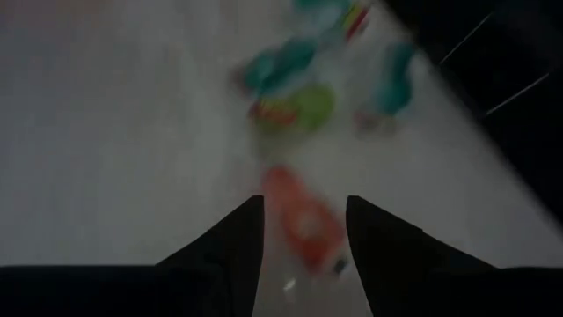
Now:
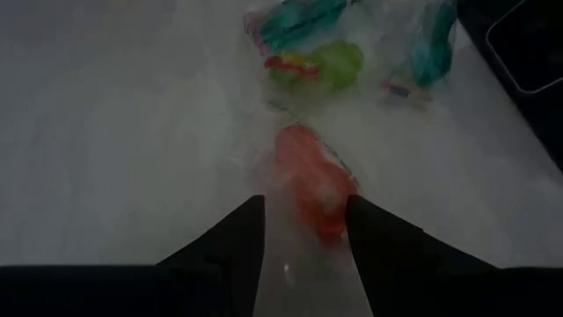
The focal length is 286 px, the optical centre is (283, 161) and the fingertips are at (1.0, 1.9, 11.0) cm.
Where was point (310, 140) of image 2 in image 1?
[292, 181]
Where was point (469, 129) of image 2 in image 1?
[434, 148]
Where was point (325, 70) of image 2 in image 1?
[301, 115]
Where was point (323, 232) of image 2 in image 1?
[309, 262]
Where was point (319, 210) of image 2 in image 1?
[305, 241]
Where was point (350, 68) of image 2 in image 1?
[323, 108]
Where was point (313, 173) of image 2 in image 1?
[297, 210]
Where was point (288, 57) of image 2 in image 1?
[268, 105]
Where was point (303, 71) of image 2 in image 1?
[281, 119]
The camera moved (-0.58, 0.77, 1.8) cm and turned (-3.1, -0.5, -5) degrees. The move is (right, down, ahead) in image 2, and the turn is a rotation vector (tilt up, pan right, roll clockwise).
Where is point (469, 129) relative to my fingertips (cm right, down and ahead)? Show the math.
Same point in image 1: (434, 148)
Lens distortion: small
Corrected for the turn = (434, 148) rotated by (3.1, 0.5, 5) degrees = (439, 146)
Shift in x = 439 − 469 = -30 px
Pixels from centre = 439 − 283 = 156 px
Depth = (focal length × move right − pixels from centre × move ahead) / shift = (286 × (-0.58) − 156 × 1.8) / (-30) = (-165.88 − 280.8) / (-30) = -446.68 / (-30) = 14.9 cm
Right of the camera = (x − centre x) × depth / focal length = (469 − 283) × 14.9 / 286 = 9.7 cm
Down from the camera = (y − centre y) × depth / focal length = (129 − 161) × 14.9 / 286 = -1.7 cm
From the fingertips = (right, down, depth) − fingertips = (9.7, -1.7, 14.9) − (1.0, 1.9, 11.0) = (8.7, -3.6, 3.9) cm
Would closing now pinch that exact spot? no
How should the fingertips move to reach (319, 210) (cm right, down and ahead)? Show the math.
Same point in image 1: (305, 241)
Lens distortion: small
Corrected for the turn = (305, 241) rotated by (3.1, 0.5, 5) degrees = (301, 226)
Shift in x = 301 − 319 = -18 px
Pixels from centre = 301 − 283 = 18 px
Depth = (focal length × move right − pixels from centre × move ahead) / shift = (286 × (-0.58) − 18 × 1.8) / (-18) = (-165.88 − 32.4) / (-18) = -198.28 / (-18) = 11.0 cm
Right of the camera = (x − centre x) × depth / focal length = (319 − 283) × 11.0 / 286 = 1.4 cm
Down from the camera = (y − centre y) × depth / focal length = (210 − 161) × 11.0 / 286 = 1.9 cm
From the fingertips = (right, down, depth) − fingertips = (1.4, 1.9, 11.0) − (1.0, 1.9, 11.0) = (0.4, 0.0, 0.0) cm
Would closing now pinch that exact spot? yes
